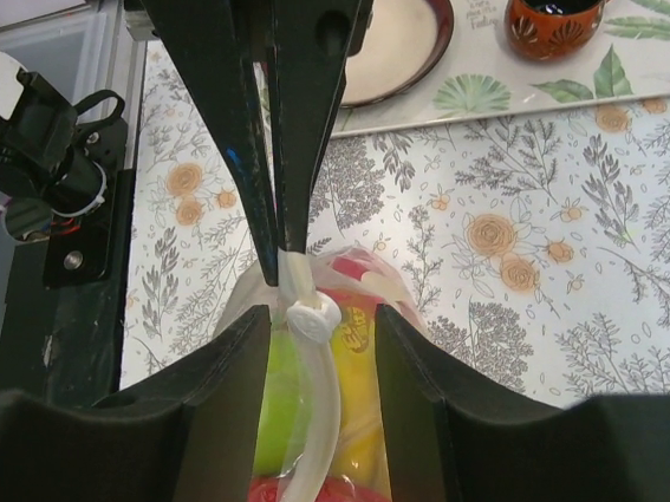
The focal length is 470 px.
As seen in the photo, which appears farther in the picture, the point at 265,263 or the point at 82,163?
the point at 82,163

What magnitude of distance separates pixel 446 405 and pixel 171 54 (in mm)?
90

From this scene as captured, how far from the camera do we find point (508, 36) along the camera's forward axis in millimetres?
443

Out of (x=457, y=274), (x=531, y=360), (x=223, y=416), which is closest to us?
(x=223, y=416)

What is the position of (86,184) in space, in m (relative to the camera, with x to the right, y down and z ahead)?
(-0.242, -0.064, 0.446)

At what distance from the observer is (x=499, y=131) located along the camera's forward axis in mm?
437

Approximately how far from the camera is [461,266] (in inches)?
15.37

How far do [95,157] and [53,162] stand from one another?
12.1 cm

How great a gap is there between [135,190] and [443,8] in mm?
368

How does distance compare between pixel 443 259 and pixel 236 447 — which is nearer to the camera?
pixel 236 447

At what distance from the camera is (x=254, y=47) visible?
0.106 m

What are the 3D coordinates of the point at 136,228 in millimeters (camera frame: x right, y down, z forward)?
(-199, -22, 459)

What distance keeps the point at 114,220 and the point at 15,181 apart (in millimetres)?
97

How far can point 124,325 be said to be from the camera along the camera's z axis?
418mm

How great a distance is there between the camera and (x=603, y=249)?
37.7 centimetres

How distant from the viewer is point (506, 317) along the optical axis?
1.206 feet

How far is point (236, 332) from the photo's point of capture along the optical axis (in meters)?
0.113

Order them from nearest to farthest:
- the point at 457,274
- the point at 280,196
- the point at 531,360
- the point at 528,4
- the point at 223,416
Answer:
the point at 223,416
the point at 280,196
the point at 531,360
the point at 457,274
the point at 528,4

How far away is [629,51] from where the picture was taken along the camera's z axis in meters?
0.443

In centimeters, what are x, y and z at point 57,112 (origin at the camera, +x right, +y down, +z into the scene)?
(-23.4, -11.7, 38.4)

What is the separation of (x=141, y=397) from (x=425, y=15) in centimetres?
50.8

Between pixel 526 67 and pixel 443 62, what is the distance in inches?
3.12

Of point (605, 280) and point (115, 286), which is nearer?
point (605, 280)
